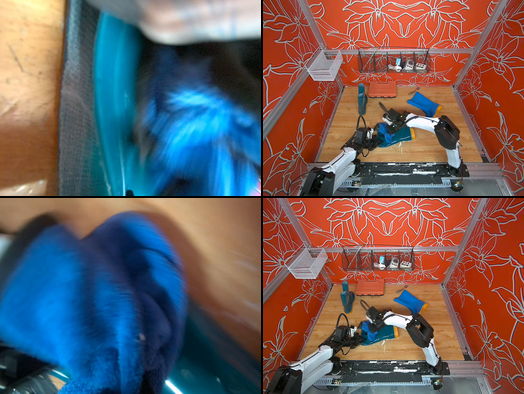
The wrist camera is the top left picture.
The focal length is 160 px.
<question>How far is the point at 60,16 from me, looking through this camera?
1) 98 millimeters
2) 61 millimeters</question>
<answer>2</answer>
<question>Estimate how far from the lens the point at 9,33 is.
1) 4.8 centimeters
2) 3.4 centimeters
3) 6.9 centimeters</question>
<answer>1</answer>
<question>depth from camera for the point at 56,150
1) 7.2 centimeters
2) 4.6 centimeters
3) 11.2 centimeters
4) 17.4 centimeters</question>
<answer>1</answer>
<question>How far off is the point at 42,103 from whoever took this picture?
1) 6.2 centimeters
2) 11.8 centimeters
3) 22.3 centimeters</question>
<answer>1</answer>
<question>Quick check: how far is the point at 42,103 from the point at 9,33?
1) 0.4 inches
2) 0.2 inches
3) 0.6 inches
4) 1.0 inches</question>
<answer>4</answer>
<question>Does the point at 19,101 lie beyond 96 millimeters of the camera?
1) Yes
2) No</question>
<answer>2</answer>
